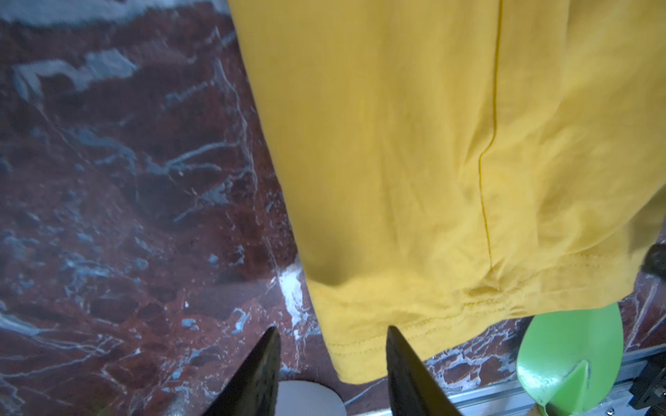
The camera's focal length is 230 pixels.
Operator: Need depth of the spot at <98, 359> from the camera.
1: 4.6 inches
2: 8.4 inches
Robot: 1: 4.6 inches
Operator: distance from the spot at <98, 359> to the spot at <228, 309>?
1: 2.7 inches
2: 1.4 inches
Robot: 1: 2.7 inches
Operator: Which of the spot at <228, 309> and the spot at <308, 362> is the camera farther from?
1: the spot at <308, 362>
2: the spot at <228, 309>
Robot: 1: the spot at <308, 362>
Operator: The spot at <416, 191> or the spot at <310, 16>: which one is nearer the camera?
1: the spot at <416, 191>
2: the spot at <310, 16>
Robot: 2: the spot at <310, 16>
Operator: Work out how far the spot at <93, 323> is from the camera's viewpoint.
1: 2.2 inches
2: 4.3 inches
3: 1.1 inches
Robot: 2: 4.3 inches
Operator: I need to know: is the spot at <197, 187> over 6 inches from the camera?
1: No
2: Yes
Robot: 1: No
